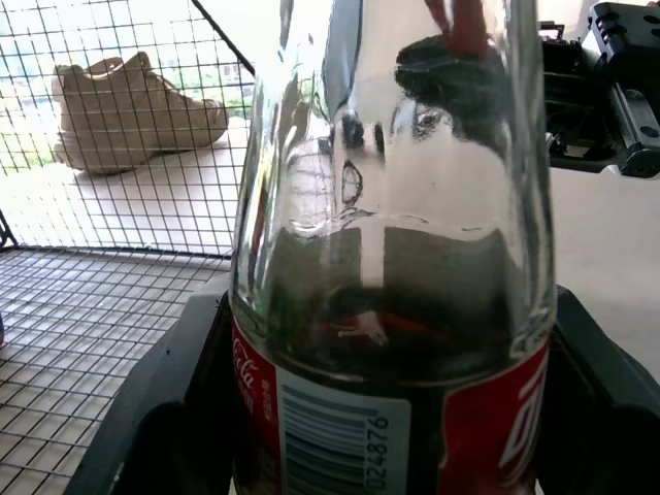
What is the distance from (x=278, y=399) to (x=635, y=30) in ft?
0.51

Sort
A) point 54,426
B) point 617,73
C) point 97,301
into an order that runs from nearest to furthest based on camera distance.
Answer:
point 617,73 < point 54,426 < point 97,301

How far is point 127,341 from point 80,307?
0.186ft

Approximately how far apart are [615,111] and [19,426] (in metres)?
0.26

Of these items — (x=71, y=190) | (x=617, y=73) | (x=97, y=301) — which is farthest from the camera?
(x=71, y=190)

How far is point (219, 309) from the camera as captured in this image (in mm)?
71

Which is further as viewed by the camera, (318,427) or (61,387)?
(61,387)

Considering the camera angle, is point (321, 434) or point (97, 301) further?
point (97, 301)

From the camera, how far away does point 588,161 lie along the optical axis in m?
0.15

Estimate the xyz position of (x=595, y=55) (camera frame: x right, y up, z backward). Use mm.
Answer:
(86, 64, -132)

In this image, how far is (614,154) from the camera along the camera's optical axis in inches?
5.36

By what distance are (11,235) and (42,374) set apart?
0.19 m

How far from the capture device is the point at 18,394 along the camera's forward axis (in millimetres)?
193

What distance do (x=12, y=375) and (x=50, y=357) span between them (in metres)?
0.02

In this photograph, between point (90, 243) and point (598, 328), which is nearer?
point (598, 328)

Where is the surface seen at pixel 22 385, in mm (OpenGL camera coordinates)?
(-153, -67, -199)

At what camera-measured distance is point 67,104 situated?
0.44 metres

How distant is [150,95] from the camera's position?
510 mm

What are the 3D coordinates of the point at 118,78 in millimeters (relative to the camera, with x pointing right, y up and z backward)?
(-251, 201, -473)

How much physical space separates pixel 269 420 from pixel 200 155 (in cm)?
55.9

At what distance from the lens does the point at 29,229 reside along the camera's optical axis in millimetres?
355

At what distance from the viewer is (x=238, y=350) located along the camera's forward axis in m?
0.06

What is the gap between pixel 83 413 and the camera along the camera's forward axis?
7.21 inches
